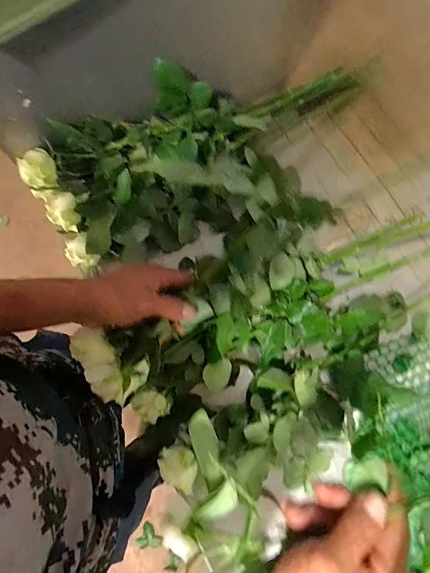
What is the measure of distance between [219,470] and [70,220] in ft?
1.312

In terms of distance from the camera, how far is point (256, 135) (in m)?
0.630

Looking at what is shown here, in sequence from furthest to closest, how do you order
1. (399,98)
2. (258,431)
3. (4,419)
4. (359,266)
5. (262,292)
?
(399,98), (359,266), (258,431), (262,292), (4,419)

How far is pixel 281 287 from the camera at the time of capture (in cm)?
51.6

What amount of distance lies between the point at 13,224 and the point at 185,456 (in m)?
1.435

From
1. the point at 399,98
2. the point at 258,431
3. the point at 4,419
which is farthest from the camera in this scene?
the point at 399,98

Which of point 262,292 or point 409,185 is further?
point 409,185

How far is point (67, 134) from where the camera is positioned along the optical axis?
0.526 meters

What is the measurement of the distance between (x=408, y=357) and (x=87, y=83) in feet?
1.965

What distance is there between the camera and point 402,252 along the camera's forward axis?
2.004 ft

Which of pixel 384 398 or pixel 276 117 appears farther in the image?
pixel 276 117

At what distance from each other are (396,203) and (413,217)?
38 mm

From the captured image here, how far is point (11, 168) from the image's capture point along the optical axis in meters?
1.558

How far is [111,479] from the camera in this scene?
0.434 meters

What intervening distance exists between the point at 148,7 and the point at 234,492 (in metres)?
0.522

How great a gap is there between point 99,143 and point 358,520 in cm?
55.8

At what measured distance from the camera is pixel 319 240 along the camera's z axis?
608mm

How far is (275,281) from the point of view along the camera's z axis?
515 millimetres

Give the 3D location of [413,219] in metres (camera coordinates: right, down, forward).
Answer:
(0.344, -0.116, 0.620)

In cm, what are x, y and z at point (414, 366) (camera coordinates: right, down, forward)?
(29.1, 11.7, 52.1)

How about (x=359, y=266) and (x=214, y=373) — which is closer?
(x=214, y=373)

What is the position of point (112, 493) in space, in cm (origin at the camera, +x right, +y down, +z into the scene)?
(-12.3, 24.8, 42.9)

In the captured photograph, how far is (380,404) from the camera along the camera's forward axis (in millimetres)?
529
